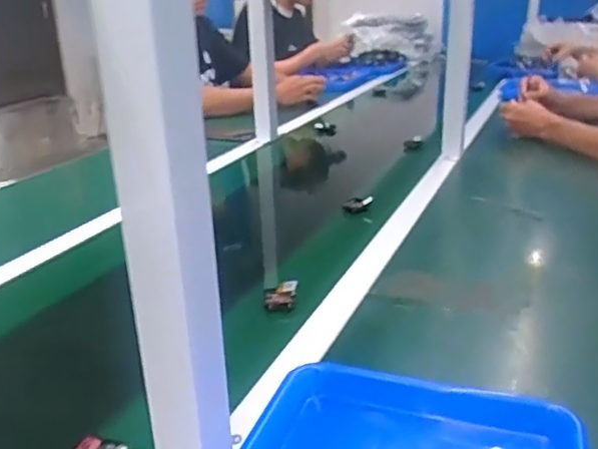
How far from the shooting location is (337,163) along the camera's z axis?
2753mm

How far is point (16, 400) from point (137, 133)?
0.608 metres

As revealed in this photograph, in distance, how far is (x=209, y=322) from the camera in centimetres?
40.9

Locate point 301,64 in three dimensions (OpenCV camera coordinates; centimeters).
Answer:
(0.9, -63.5, 245.3)

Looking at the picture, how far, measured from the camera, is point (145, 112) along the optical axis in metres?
0.342

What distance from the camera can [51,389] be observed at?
2.749 ft

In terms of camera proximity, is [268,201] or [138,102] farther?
[268,201]

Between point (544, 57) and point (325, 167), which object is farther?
point (325, 167)

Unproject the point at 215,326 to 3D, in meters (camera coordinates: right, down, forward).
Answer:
(-0.056, 0.068, 0.417)

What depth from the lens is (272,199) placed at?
1.538 m

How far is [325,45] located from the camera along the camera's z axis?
2.514 metres

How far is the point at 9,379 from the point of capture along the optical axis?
31.80 inches

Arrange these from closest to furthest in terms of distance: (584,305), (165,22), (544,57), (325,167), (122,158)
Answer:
(165,22)
(122,158)
(584,305)
(544,57)
(325,167)

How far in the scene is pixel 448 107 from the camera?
4.196ft

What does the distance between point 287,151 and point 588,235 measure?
1.482 m

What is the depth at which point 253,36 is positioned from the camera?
55.45 inches

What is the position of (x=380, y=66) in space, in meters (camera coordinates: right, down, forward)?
(0.343, -0.667, 2.595)

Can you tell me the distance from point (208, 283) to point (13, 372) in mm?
534

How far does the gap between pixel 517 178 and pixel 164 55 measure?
141.9 cm

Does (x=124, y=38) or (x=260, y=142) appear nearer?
(x=124, y=38)

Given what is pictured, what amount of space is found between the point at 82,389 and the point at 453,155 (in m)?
0.840

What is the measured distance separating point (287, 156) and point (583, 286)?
152.9 cm

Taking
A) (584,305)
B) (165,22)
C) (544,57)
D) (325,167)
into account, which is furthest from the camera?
(325,167)
